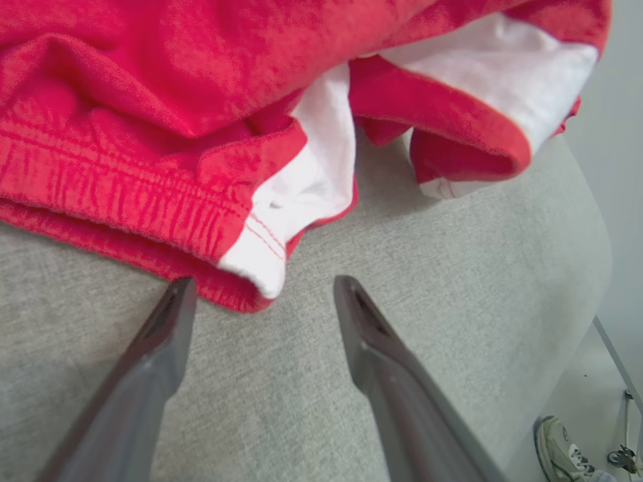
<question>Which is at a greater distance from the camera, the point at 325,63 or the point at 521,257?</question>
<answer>the point at 521,257</answer>
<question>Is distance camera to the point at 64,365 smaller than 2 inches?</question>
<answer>no</answer>
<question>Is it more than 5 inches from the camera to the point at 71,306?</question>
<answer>no</answer>
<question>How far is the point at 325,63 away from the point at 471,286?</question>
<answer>7 inches</answer>
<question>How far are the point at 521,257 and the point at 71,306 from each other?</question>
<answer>12 inches</answer>
